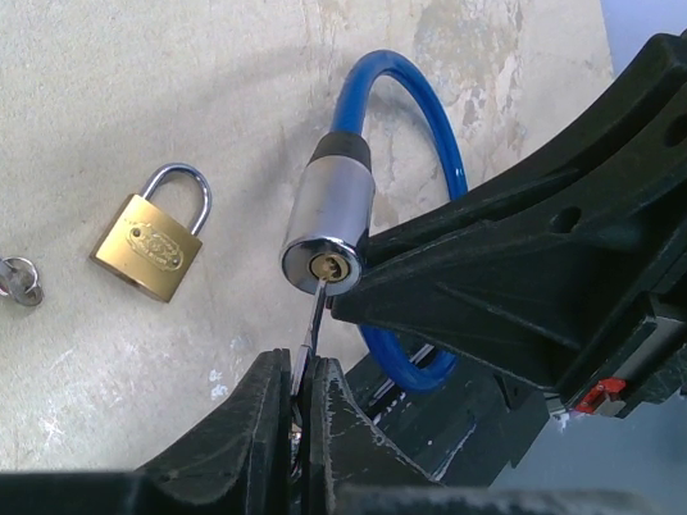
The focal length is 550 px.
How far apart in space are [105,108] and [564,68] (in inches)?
16.63

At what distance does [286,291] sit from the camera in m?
0.28

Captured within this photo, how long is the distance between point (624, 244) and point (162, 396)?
189 mm

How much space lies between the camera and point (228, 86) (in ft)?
0.87

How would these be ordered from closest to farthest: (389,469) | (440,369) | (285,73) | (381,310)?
(389,469), (381,310), (285,73), (440,369)

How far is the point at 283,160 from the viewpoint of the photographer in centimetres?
28.6

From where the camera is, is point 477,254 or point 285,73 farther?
point 285,73

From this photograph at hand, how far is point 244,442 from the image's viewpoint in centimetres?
8.4

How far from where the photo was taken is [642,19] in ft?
1.89

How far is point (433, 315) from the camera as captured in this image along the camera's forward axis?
0.601 ft

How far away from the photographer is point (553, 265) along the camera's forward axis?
0.16 m

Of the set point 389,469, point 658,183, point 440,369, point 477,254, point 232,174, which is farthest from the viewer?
point 440,369

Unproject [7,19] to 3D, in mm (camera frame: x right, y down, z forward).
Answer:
(-123, -87, 200)

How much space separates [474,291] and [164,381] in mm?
143

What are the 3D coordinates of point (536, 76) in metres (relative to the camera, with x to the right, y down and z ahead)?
(0.162, -0.152, 0.469)

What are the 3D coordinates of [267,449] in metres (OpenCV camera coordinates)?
(-0.012, 0.029, 0.083)

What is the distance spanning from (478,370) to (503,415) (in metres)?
0.05

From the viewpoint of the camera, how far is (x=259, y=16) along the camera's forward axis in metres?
0.28

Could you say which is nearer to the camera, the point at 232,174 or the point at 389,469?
the point at 389,469

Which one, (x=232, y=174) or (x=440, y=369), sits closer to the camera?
(x=232, y=174)

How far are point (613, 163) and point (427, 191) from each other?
22.4 centimetres

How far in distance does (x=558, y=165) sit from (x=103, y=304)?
176mm

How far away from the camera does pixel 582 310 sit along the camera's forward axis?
0.17 meters
